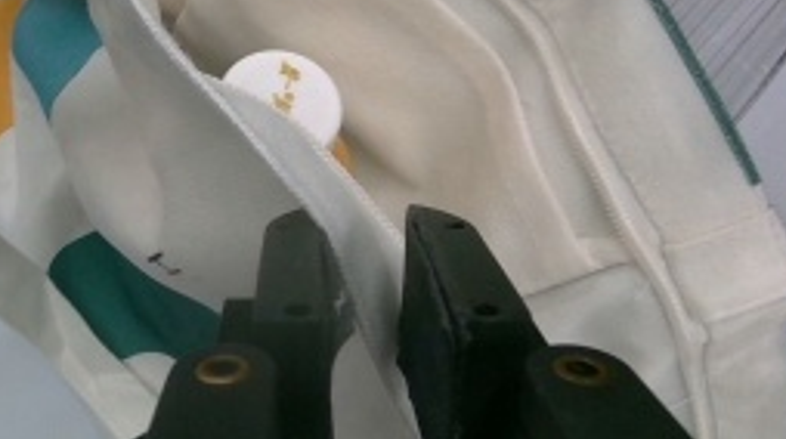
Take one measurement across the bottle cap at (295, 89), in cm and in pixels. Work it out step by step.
True size ≈ 2.6 cm
Edge pixels: (248, 57), (340, 120)
Size in the image = sqrt((340 - 248)^2 + (120 - 57)^2) = 112 px
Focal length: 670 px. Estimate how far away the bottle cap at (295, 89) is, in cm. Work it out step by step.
Distance = focal length * true size / size in the image = 670 * 2.6 / 112 = 15.6 cm
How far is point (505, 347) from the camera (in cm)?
7.7
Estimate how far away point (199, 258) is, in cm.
15.3
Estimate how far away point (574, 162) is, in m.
0.174
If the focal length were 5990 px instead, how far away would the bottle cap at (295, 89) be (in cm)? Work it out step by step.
Distance = focal length * true size / size in the image = 5990 * 2.6 / 112 = 139.1 cm
